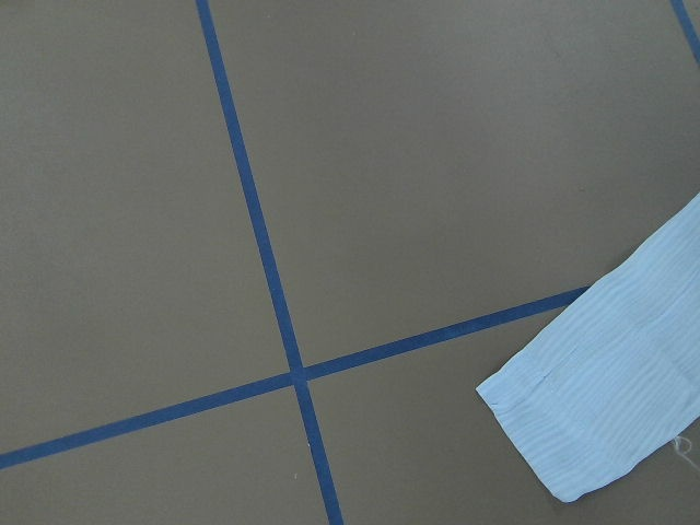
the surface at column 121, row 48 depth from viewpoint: 16.3 in.
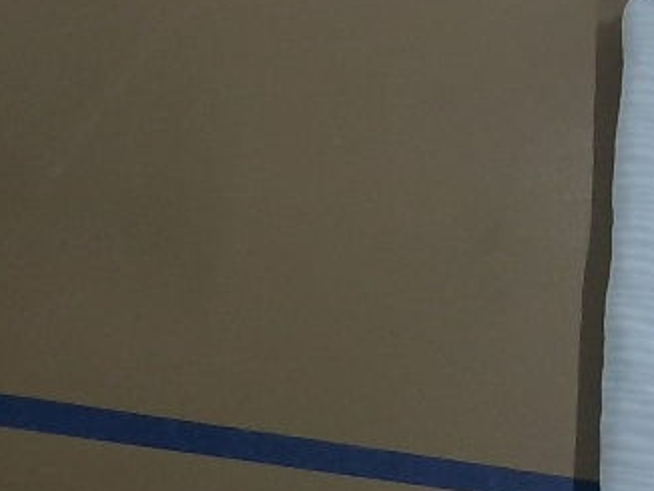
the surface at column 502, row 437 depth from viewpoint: 13.0 in.
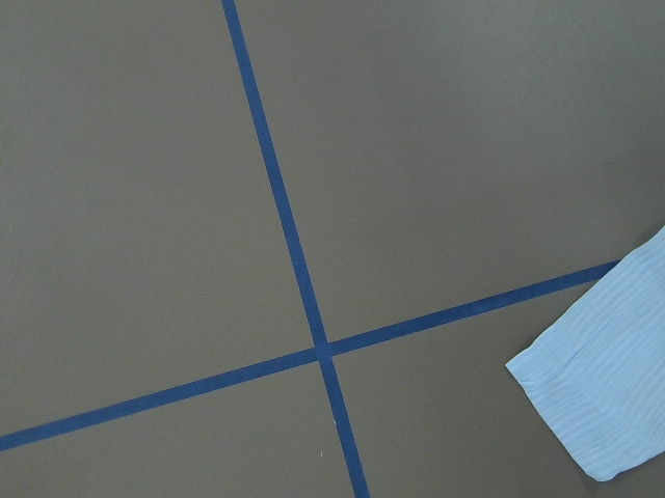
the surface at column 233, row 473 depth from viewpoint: 13.1 in.
